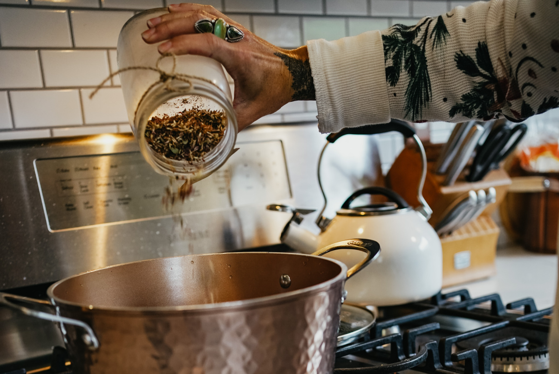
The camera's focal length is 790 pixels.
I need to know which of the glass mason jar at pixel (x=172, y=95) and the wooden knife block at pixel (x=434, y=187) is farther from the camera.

The wooden knife block.

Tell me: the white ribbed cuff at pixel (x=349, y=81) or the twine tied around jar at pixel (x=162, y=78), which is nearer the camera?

The twine tied around jar.

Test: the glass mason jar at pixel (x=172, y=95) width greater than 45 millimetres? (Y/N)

Y.

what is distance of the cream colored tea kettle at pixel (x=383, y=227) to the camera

93.6 centimetres.

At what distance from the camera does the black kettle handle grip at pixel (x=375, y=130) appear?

100.6 centimetres.

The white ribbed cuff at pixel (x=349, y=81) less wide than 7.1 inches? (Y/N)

Y.

